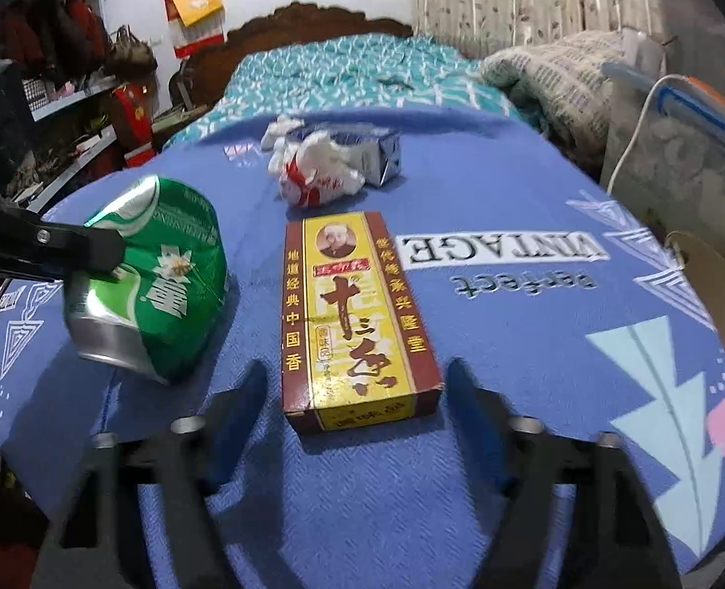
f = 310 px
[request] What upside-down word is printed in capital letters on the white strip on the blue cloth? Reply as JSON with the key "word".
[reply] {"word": "VINTAGE"}
[request] Straight-line distance, the surface at 459,231 to the surface at 274,216 (cm)? A rough figure will do.
[reply] 15 centimetres.
[request] I wonder if the surface at 299,231 is further away from the camera than the surface at 187,258.
[reply] Yep.
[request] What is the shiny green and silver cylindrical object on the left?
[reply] It is a drink can.
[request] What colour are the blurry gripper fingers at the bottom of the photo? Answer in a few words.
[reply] Dark, nearly black
[request] What's the z-distance of the blue cloth at 529,179 from the camera (cm)? A rough figure will do.
[reply] 29 centimetres.
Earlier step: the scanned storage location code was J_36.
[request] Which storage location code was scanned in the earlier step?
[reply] The scanned storage location code was J_36.
